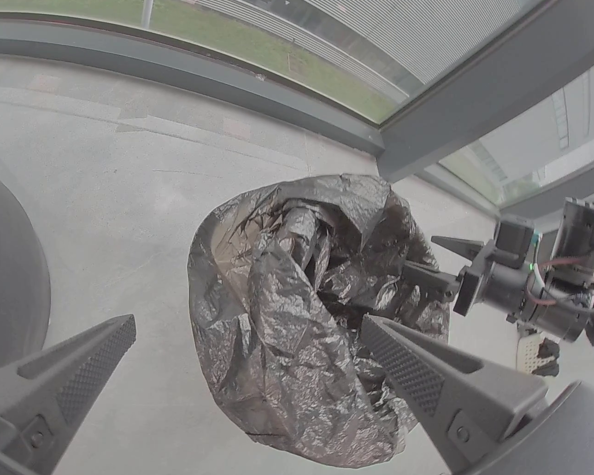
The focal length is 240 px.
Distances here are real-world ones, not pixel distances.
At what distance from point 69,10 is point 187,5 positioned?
9.73 inches

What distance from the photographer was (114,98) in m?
0.29

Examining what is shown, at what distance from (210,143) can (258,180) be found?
115 millimetres

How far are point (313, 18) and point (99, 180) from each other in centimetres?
48.7

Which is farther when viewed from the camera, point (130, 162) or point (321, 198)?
point (130, 162)

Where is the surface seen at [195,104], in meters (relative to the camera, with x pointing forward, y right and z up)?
(0.390, -0.190, 0.256)

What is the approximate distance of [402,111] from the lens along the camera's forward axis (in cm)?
60.3

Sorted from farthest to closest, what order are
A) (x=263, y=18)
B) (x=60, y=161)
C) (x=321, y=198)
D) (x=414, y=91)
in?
(x=414, y=91) > (x=263, y=18) > (x=60, y=161) > (x=321, y=198)

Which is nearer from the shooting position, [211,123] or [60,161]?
[60,161]

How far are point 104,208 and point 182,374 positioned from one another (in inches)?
10.29

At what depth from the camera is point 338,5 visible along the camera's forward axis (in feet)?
1.09

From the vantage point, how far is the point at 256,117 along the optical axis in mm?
469

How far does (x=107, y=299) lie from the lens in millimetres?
253

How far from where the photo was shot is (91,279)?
24.4cm

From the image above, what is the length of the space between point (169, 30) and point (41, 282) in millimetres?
490

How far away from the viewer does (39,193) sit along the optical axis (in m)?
0.21

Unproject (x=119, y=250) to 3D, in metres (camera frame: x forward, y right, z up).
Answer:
(0.274, -0.241, -0.025)

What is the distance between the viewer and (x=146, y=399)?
0.829 feet

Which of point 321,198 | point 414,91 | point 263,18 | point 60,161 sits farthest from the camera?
point 414,91

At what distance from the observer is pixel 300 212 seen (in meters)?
0.16

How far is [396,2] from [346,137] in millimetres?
335

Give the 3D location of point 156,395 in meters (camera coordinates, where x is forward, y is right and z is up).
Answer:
(0.262, -0.176, -0.223)
